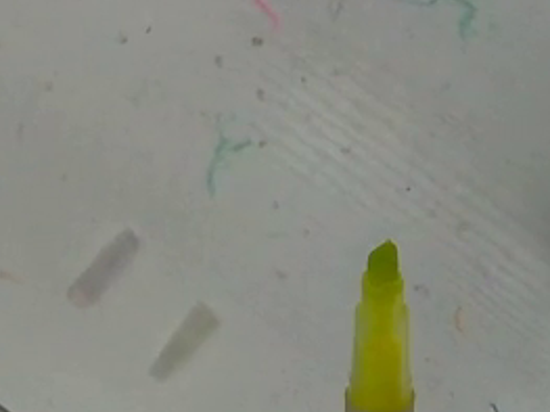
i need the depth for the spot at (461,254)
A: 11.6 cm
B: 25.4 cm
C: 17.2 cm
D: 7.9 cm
B
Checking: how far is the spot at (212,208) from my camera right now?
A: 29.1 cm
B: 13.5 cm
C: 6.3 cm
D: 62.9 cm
A
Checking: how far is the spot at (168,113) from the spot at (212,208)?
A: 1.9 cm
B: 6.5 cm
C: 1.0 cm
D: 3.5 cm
D
